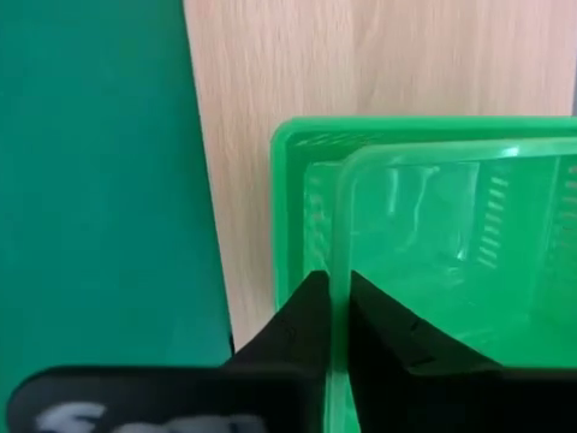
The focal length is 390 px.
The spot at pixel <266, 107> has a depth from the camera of 6 in.
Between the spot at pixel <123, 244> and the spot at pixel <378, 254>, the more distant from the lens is the spot at pixel <123, 244>.
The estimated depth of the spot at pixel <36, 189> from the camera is 8 in.
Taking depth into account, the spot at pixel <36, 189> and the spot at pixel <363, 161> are 7 in apart.
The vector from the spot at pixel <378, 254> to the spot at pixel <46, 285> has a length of 7 in.
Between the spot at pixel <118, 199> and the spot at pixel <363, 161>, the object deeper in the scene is the spot at pixel <118, 199>.
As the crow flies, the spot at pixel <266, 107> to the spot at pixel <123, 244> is 4 in.
